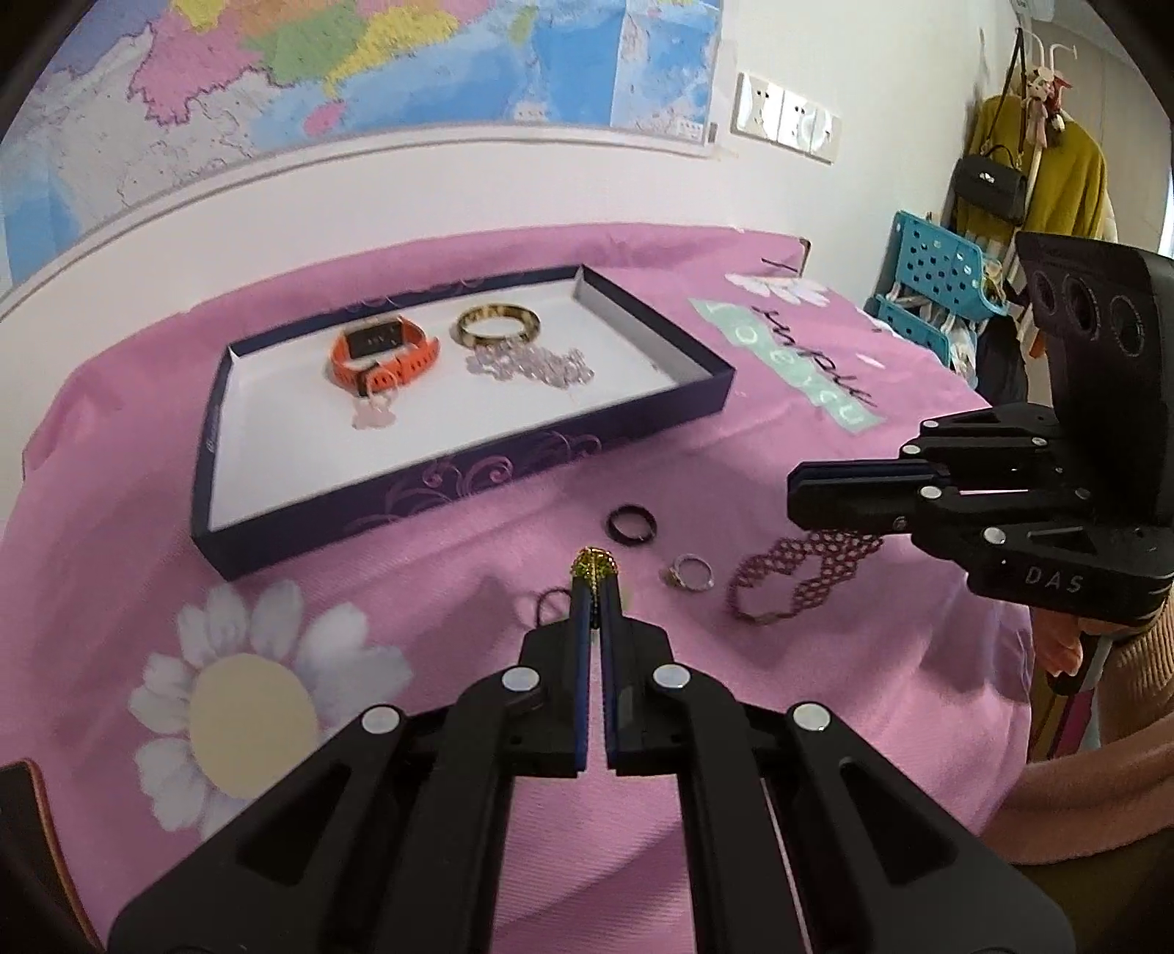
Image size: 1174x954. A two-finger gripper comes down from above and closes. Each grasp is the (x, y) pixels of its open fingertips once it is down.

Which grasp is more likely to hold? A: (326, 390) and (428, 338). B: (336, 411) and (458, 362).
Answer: A

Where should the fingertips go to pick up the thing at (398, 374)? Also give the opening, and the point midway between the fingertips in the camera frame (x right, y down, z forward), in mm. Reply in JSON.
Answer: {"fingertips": [[322, 378], [449, 347]], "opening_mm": 90, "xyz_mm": [-135, -74, 271]}

